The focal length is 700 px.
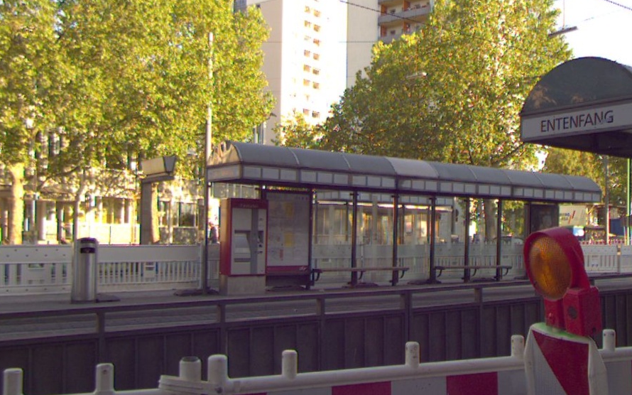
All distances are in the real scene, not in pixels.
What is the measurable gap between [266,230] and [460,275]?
6.34 meters

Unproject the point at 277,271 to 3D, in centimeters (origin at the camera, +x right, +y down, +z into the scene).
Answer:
(-86, 162, 1598)

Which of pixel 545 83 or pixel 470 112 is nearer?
pixel 545 83

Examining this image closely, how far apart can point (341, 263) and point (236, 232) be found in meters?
2.91

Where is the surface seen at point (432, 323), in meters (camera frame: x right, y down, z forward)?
(0.85, 0.88, 5.03)

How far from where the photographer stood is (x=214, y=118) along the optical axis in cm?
4123

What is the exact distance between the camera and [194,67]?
3406 centimetres

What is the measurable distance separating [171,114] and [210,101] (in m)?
6.50

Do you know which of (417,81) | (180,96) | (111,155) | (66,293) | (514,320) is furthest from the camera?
(417,81)

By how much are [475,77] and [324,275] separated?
27667 mm

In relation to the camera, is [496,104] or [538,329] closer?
[538,329]

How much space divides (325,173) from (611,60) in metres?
8.33

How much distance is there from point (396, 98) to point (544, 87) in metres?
44.8

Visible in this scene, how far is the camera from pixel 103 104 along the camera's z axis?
1488 inches

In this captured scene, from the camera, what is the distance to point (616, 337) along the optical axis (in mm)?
6296

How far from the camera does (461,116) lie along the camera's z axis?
42.7 meters

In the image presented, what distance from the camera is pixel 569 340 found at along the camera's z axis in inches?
231

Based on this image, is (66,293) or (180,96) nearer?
(66,293)

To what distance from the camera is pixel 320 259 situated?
17.0 metres

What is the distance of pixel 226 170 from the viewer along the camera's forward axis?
45.9ft

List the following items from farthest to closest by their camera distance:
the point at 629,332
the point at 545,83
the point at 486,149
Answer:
the point at 486,149 → the point at 545,83 → the point at 629,332

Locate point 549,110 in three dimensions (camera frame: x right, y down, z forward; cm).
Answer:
(253, -91, 749)

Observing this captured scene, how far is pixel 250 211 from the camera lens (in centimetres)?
1490
